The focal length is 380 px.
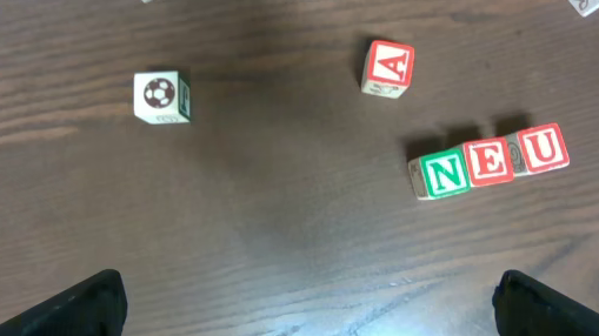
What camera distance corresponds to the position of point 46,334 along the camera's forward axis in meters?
0.074

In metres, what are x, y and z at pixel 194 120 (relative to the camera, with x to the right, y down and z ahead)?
(-0.079, -0.036, 0.288)

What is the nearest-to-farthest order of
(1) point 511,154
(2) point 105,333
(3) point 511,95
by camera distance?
(2) point 105,333 → (1) point 511,154 → (3) point 511,95

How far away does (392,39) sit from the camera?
0.294 m

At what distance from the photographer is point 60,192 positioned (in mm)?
283

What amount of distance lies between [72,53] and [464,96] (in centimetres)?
30.3

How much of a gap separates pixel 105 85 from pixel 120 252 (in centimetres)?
12.6

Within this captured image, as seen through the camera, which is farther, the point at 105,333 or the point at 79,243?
the point at 79,243

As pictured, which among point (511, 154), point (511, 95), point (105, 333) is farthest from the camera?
point (511, 95)

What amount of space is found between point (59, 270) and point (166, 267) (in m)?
0.077

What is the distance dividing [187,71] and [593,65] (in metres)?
0.317

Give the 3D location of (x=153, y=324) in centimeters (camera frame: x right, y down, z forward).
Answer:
(-10.3, 11.1, 27.3)

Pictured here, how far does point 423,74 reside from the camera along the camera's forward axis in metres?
0.291

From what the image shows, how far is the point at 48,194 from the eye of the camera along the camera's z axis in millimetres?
283

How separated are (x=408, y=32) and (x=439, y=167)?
0.372 ft

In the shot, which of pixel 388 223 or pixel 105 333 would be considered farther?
pixel 388 223

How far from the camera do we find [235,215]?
28.1 cm

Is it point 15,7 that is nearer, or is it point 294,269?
point 294,269

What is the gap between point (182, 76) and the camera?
29.1 centimetres

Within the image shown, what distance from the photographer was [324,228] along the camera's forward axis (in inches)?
11.01

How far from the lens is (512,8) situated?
0.296m

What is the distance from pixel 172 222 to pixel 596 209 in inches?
12.38

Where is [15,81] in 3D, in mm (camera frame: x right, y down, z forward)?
(-217, -66, 291)
